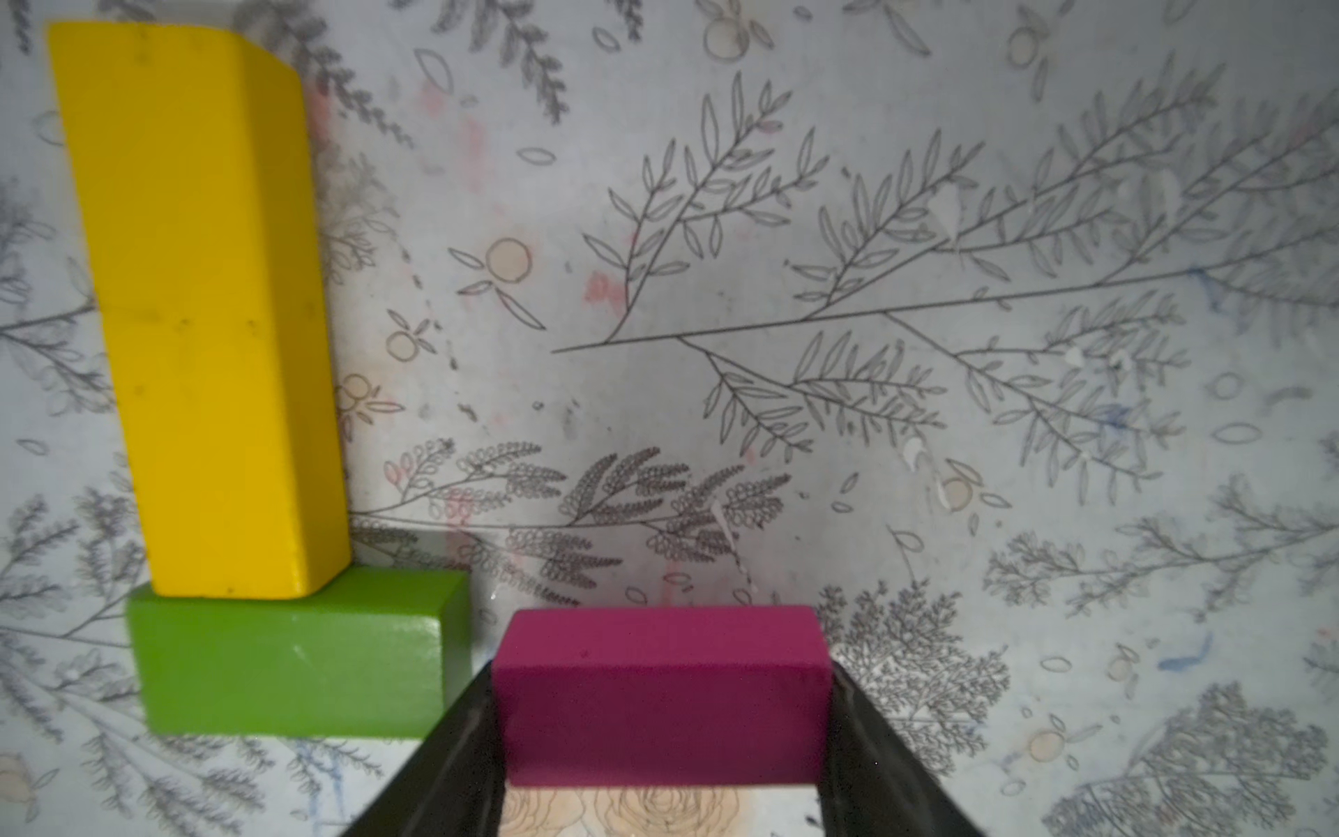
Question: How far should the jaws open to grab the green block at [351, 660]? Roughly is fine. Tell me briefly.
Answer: Probably around 0.03 m.

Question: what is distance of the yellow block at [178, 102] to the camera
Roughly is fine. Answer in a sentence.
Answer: I'd say 0.07 m.

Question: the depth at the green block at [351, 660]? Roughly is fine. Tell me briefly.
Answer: Looks like 0.09 m.

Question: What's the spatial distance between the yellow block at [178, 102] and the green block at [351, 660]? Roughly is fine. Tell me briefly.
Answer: Estimated: 0.09 m.

